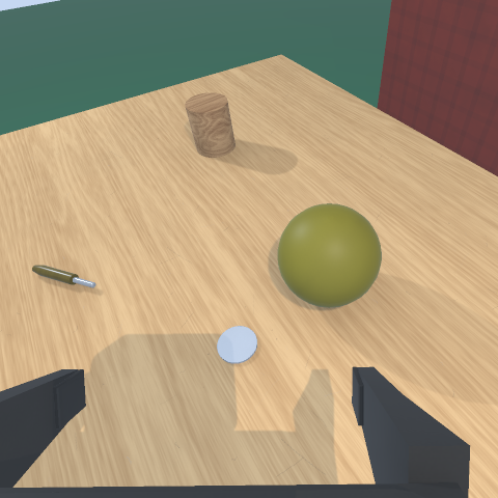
Camera-to-coin range? I need it in centimeters. Digits only.
23.1
From the tips of the fingers, how far forward along the approach axis is the ball? I need it in centimeters. Digits only.
5.9
gripper pushed 35 centimeters where it points... still short of the cylinder?
No
lateral/vertical alignment correction for the spot at (x=130, y=180)
I need it in centimeters. Digits only. Positive means right and up.
(-12.9, +10.4)
Side offset from my fingertips to the cylinder? I need it in centimeters. Digits only. Positive means right.
-5.0
